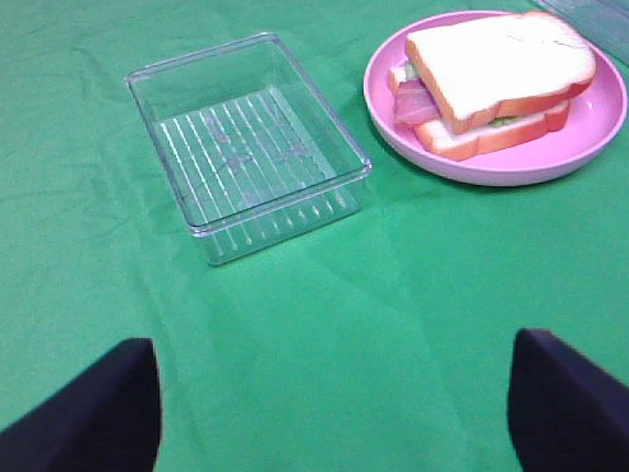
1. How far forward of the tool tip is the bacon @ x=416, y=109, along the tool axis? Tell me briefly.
To be level with the bacon @ x=416, y=109, the gripper must still advance 401 mm.
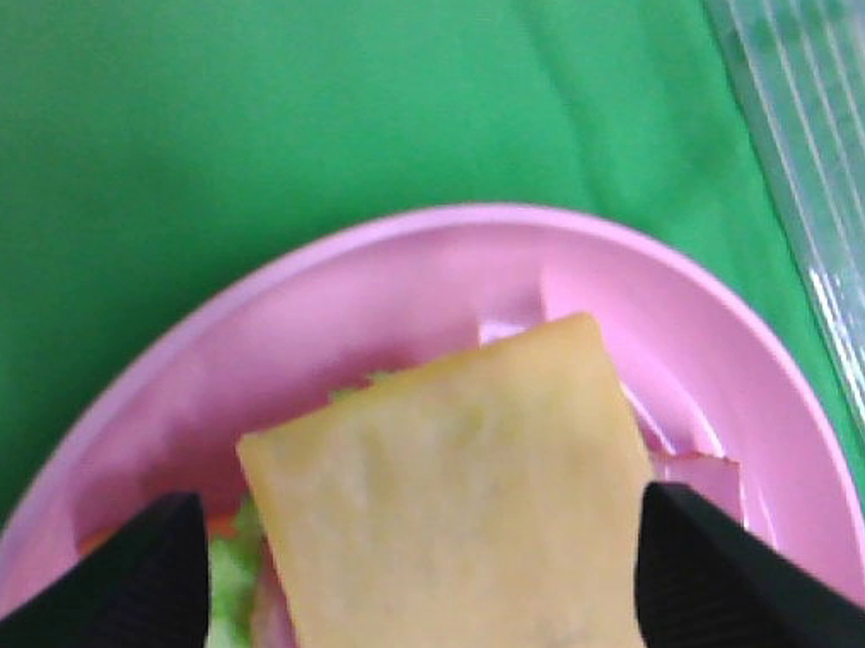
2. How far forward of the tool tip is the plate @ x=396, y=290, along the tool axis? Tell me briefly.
To be level with the plate @ x=396, y=290, the gripper must still advance 64 mm.
